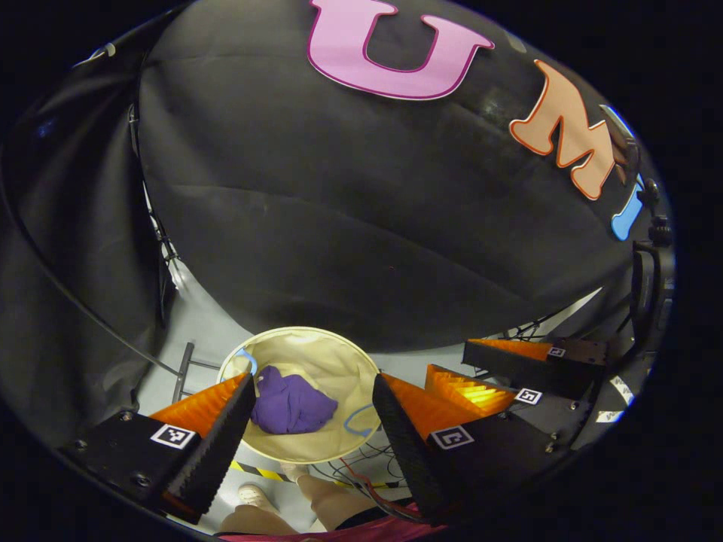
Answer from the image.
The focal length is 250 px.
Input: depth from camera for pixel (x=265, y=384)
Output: around 26.0 inches
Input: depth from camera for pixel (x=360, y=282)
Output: around 23.3 inches
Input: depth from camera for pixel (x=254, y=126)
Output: around 11.6 inches
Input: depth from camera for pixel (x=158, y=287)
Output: around 23.8 inches
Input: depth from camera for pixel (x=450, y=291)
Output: around 23.4 inches
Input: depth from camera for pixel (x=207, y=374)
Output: around 28.2 inches
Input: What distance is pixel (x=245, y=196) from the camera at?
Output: around 15.9 inches
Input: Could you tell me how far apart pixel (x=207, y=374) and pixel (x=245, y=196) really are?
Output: around 31.2 inches
